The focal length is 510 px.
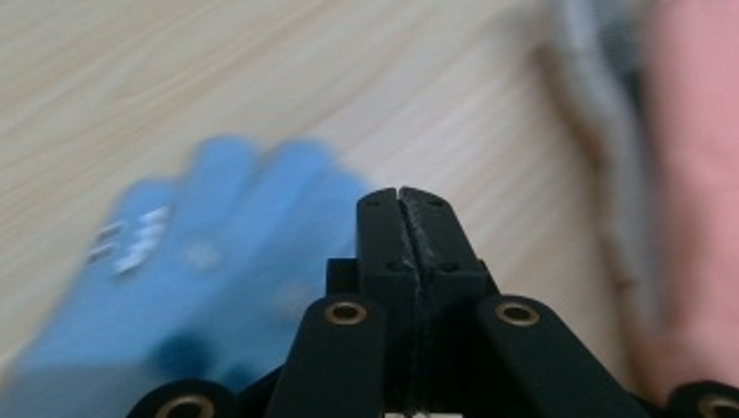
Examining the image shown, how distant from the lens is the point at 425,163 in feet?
0.549

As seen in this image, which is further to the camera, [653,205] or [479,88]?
[479,88]

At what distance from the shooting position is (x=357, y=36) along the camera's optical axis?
18.7cm

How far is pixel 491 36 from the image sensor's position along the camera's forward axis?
0.192 metres

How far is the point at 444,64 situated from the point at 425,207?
9.8 centimetres

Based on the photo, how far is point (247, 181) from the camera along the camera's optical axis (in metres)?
0.160

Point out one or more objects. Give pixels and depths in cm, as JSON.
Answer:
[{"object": "light blue glove", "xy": [184, 271], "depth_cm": 14.7}]

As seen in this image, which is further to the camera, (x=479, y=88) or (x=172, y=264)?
(x=479, y=88)

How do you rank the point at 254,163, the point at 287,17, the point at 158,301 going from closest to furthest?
the point at 158,301 < the point at 254,163 < the point at 287,17

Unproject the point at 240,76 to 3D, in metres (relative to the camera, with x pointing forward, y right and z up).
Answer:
(0.177, -0.045, 0.047)

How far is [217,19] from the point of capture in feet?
0.613

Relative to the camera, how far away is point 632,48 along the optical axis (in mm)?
176

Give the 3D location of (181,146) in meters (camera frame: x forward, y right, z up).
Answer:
(0.164, -0.061, 0.020)

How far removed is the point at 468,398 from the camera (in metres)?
0.079

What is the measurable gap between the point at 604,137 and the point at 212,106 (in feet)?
0.424

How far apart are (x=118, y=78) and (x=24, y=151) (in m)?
0.038

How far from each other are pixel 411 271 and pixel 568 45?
12.9 cm

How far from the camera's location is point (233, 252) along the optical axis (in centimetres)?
15.1
